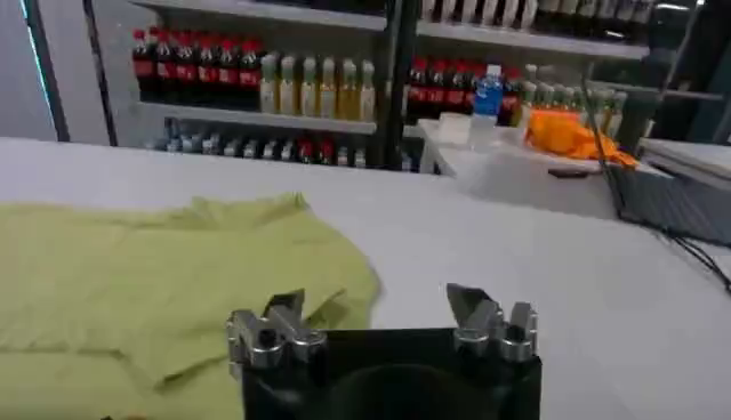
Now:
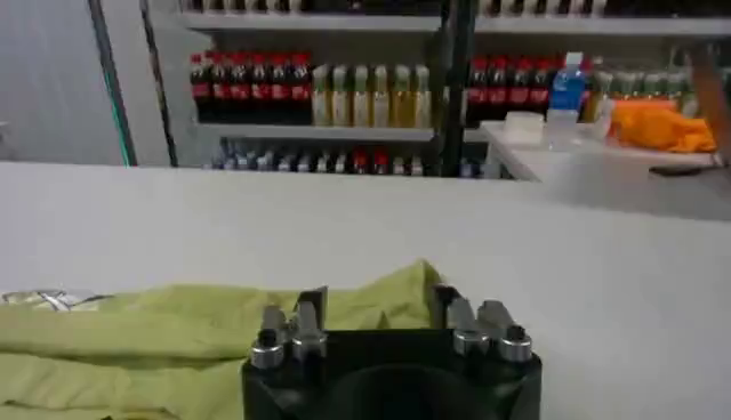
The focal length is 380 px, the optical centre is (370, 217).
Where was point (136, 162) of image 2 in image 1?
[68, 138]
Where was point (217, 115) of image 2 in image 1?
[161, 95]
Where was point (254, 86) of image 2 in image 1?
[200, 68]
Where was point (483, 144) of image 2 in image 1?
[421, 140]
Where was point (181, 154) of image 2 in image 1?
[120, 132]
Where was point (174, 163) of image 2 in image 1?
[113, 142]
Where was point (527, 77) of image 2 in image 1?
[463, 80]
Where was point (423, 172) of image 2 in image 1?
[365, 164]
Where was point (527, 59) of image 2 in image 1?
[464, 64]
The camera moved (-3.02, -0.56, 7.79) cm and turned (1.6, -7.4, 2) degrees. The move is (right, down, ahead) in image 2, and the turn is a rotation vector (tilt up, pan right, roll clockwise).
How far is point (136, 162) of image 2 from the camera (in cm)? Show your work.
In image 1: (68, 138)
Lens distortion: small
Corrected for the turn = (68, 138) rotated by (-1.6, 7.4, -2) degrees = (140, 164)
Shift in x = 140 - 136 = 4 px, too small to triangulate
Estimated depth ≈ 210.6 cm
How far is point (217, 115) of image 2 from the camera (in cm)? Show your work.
In image 1: (161, 95)
Lens distortion: small
Corrected for the turn = (161, 95) rotated by (-1.6, 7.4, -2) degrees = (219, 119)
Shift in y = 119 - 115 = 4 px, too small to triangulate
Estimated depth ≈ 140.6 cm
